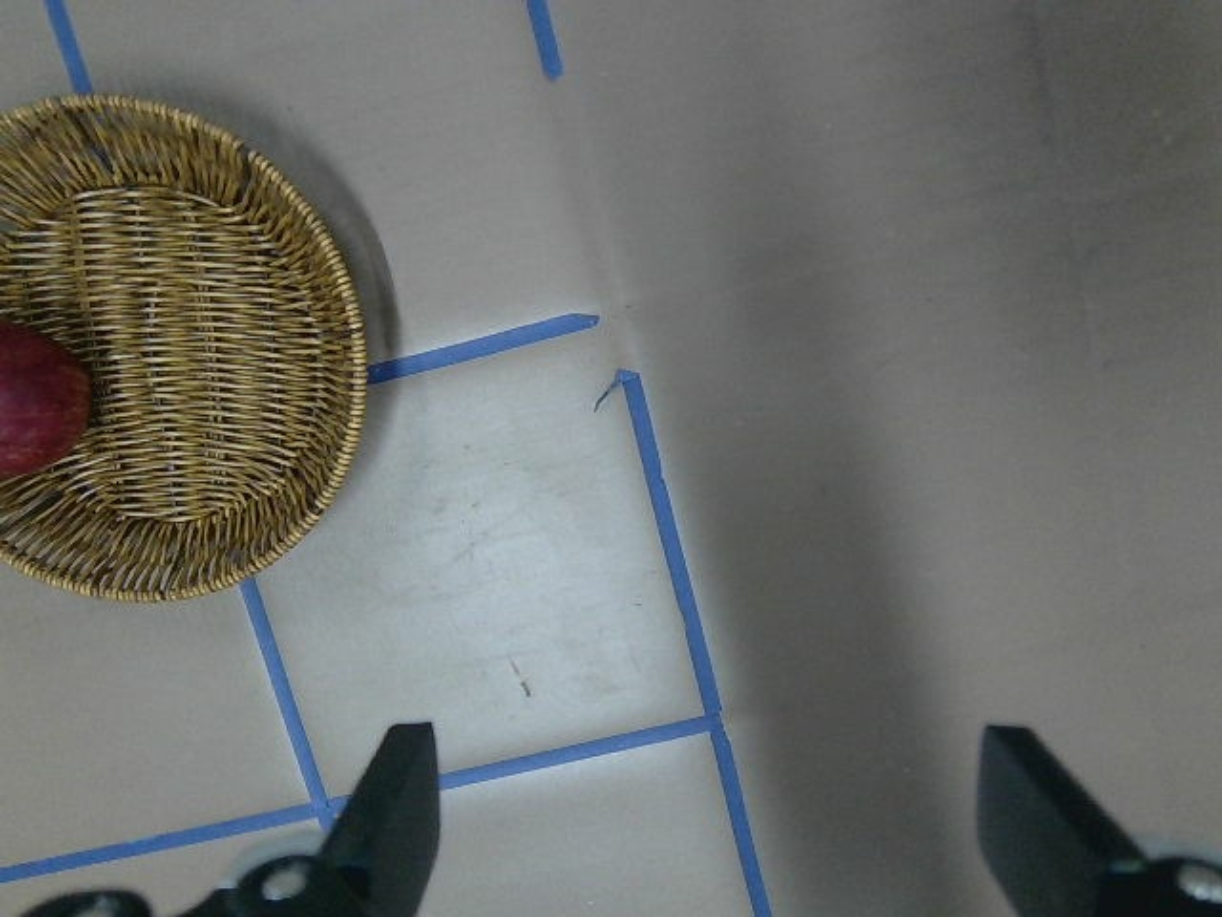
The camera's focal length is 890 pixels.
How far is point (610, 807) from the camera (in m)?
0.518
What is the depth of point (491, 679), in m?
0.505
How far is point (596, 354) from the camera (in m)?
0.470
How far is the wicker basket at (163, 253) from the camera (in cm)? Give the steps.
True size: about 24.0 cm
Edges: (183, 113), (183, 597)
Size in pixels = 597 - 113 = 484 px
Depth = focal length * true size / size in pixels = 890 * 24.0 / 484 = 44.1 cm
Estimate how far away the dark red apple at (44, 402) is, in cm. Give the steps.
True size: about 6.5 cm
Edges: (44, 337), (44, 467)
Size in pixels = 467 - 337 = 130 px
Depth = focal length * true size / size in pixels = 890 * 6.5 / 130 = 44.5 cm
